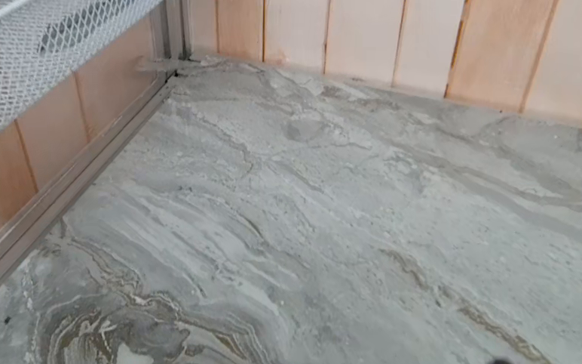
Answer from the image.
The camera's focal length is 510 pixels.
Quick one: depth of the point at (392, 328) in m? 0.304
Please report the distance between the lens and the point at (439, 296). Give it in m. 0.321
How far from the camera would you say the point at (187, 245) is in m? 0.337
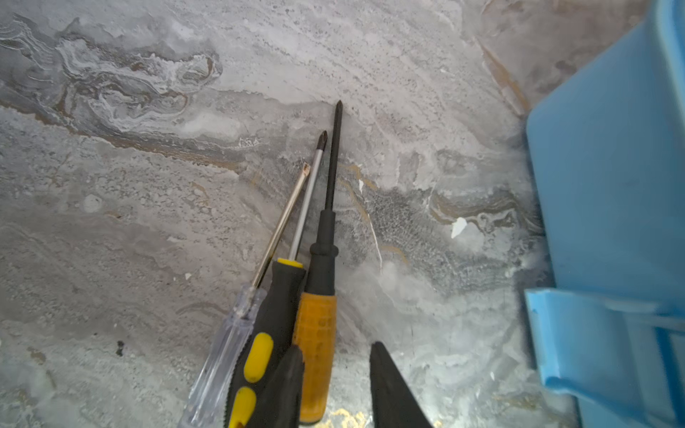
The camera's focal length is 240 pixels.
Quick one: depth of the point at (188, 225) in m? 0.141
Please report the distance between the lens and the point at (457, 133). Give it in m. 0.149
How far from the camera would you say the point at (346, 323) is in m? 0.136
